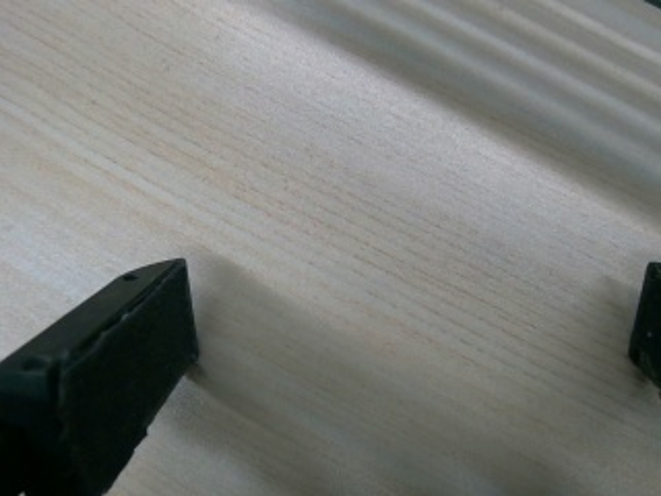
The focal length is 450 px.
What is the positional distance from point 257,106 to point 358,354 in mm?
61

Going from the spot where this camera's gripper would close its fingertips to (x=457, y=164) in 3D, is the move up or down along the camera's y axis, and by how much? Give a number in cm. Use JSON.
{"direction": "up", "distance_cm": 2.5}

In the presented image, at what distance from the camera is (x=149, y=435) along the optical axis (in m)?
0.10

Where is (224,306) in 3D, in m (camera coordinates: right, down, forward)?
(-0.023, 0.013, 0.101)

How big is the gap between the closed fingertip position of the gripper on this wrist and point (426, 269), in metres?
0.01

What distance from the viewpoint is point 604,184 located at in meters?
0.10

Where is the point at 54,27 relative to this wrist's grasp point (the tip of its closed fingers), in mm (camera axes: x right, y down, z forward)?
(-84, -59, 1)

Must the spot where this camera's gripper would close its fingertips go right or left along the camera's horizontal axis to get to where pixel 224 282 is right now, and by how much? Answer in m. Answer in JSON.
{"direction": "left", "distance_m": 0.042}

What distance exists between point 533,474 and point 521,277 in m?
0.04

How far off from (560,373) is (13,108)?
0.14m

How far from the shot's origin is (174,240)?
10.4cm

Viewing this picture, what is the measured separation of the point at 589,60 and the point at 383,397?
90 millimetres

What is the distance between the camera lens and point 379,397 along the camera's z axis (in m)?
0.10

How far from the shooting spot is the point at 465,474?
0.303 ft

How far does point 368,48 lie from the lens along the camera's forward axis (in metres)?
0.10

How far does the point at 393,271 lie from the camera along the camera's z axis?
0.10 m

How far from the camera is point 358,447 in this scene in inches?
3.75

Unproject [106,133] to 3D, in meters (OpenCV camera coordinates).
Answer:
(-0.051, -0.026, 0.108)

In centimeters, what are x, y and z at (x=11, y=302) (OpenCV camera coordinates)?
(-7.0, 1.2, 10.6)

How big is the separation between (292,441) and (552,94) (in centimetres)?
9.7

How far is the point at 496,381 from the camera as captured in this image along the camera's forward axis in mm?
94

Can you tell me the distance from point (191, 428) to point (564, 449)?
8.0cm
